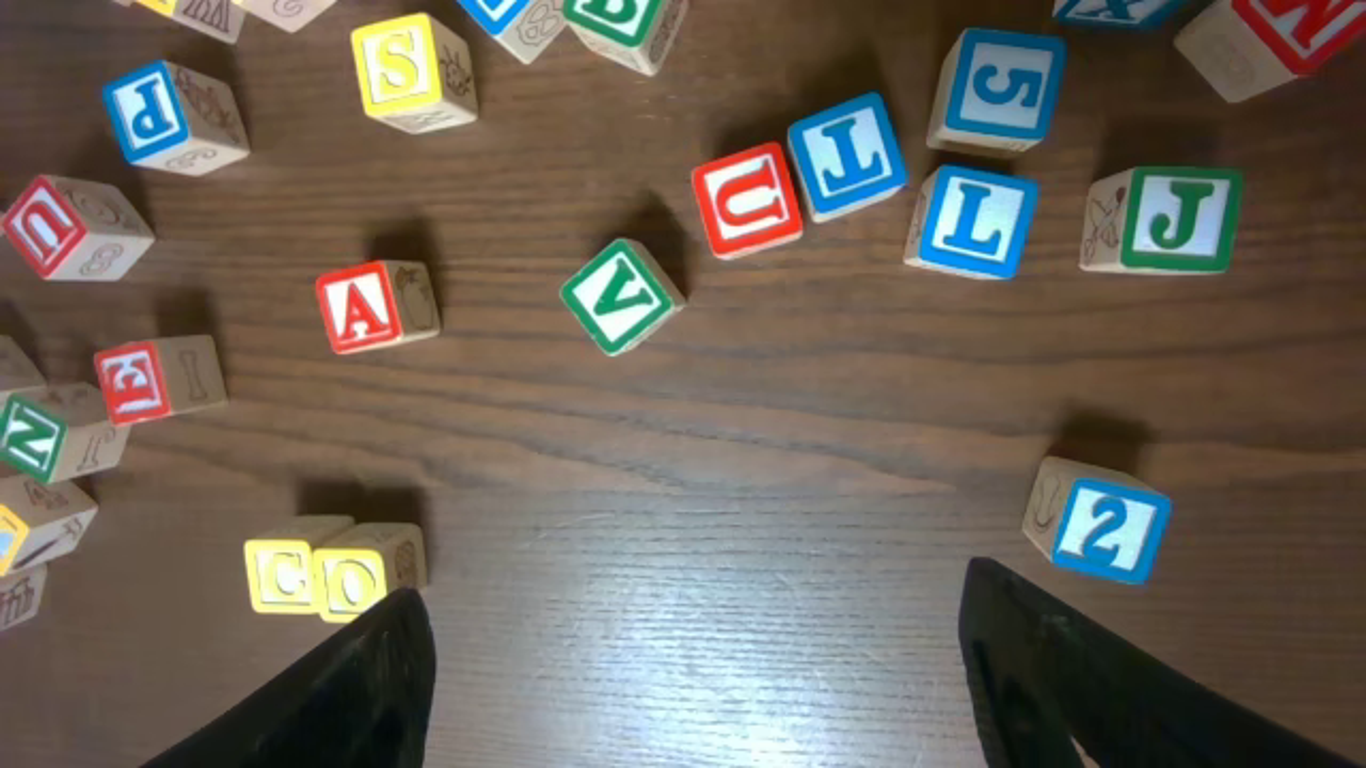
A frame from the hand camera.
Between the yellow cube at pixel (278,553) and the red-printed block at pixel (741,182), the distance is twenty-two centimetres.
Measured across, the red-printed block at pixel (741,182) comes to three centimetres.
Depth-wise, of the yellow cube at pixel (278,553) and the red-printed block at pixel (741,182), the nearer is the red-printed block.
